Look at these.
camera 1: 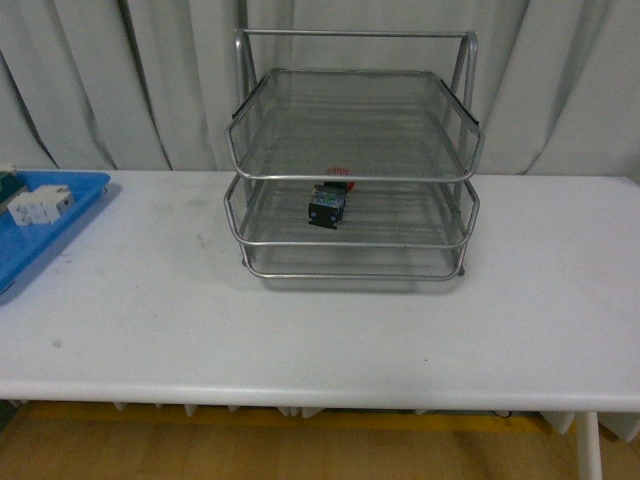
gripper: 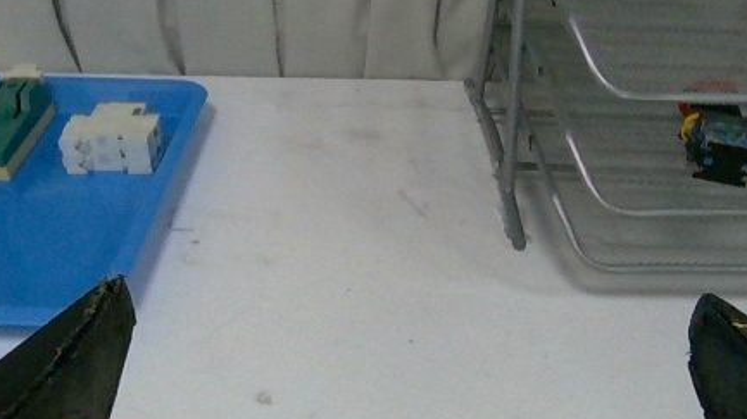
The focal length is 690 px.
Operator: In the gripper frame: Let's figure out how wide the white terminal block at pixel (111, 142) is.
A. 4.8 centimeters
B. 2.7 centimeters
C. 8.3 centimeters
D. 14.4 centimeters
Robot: C. 8.3 centimeters
